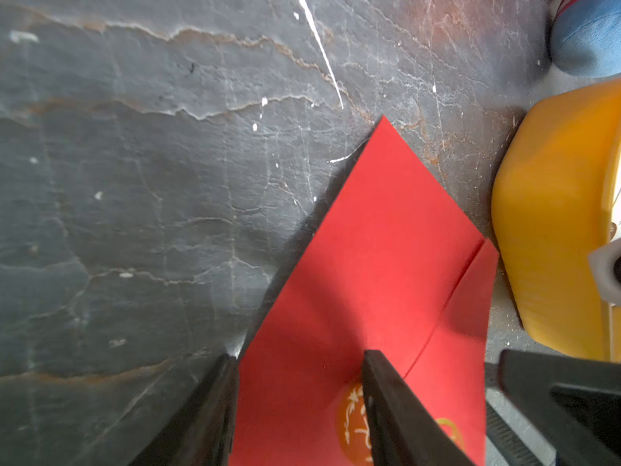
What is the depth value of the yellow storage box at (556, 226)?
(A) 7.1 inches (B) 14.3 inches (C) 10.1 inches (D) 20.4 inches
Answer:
(A)
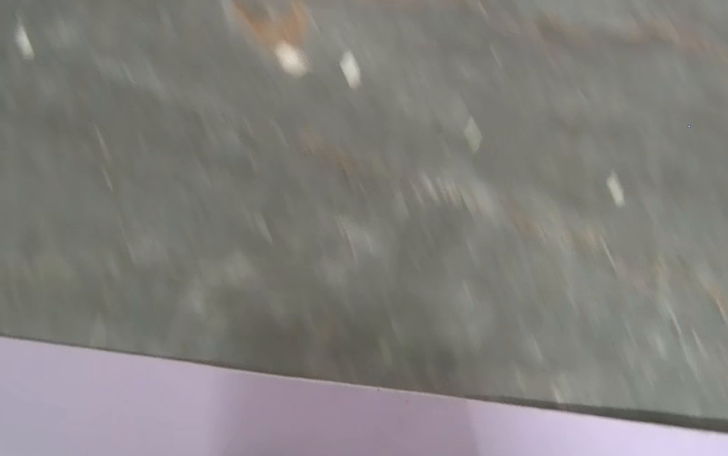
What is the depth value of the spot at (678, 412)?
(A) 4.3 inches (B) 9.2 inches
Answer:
(A)
